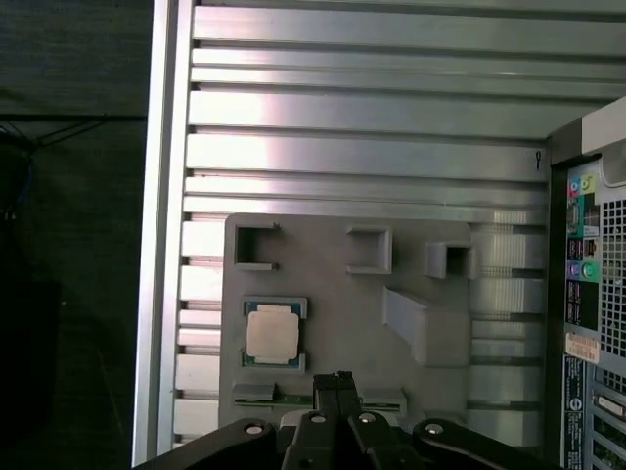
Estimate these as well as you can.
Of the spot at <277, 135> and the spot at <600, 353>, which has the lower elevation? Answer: The spot at <277, 135>.
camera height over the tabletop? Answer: 35.0 cm.
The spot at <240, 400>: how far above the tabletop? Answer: 2.6 cm.
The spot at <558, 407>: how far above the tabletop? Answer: 1.8 cm.
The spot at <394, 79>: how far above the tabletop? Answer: 0.0 cm.
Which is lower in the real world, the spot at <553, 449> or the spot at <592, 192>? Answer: The spot at <553, 449>.
